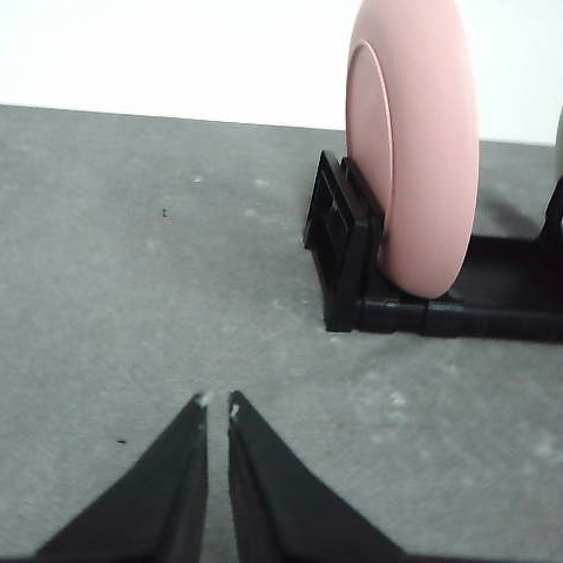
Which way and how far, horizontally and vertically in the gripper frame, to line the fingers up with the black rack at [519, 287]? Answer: 22.2 centimetres to the right; 7.3 centimetres down
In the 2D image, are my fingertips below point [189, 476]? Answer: no
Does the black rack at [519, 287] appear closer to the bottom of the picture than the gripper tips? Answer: no
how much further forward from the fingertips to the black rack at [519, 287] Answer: 26.7 centimetres
